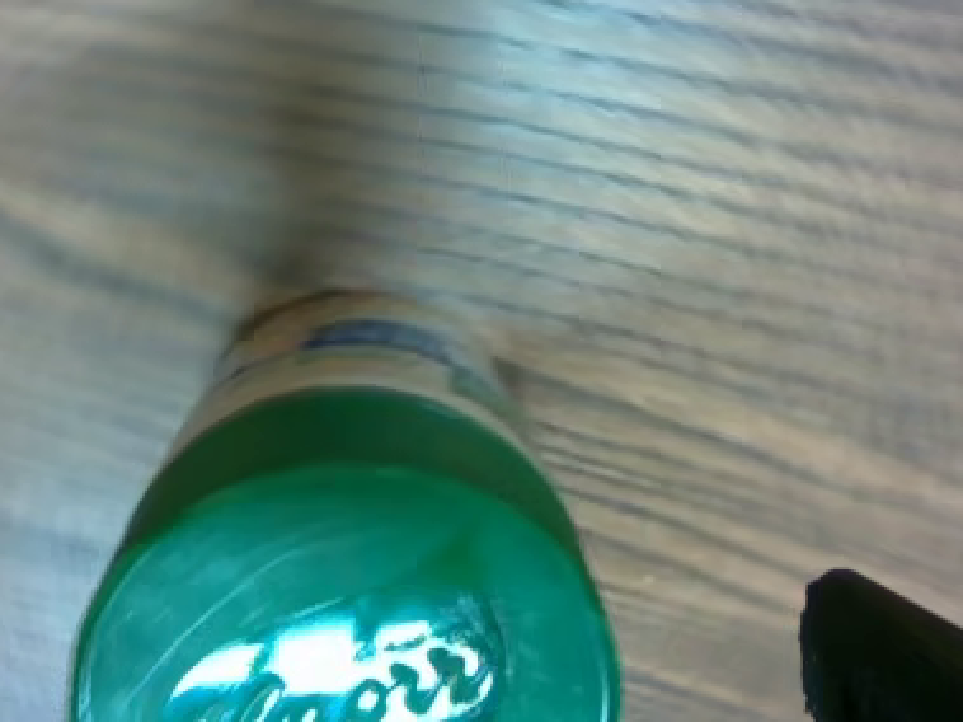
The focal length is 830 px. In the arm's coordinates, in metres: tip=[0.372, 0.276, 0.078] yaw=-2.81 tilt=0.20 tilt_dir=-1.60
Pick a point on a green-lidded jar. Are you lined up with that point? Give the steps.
Green-lidded jar: pixel (346, 619)
Spot straight below the gripper: (407, 609)
Offset right in the picture ≈ -0.007 m
Offset up in the picture ≈ 0.004 m
Picture right, in the arm's axes = (cos(yaw), sin(yaw)) = (cos(-2.81), sin(-2.81)) = (-0.946, -0.326)
Picture up, in the arm's axes = (-sin(yaw), cos(yaw)) = (0.326, -0.946)
Move = offset right · picture right + offset up · picture up = -0.007 · (-0.946, -0.326) + 0.004 · (0.326, -0.946) = (0.008, -0.002) m
Goal = tip + move = (0.372, 0.276) + (0.008, -0.002) = (0.380, 0.274) m
Length of the move = √(0.008² + (-0.002)²) = 0.008 m
Lined up (within 0.02 m)? 0.008 < 0.02, so yes
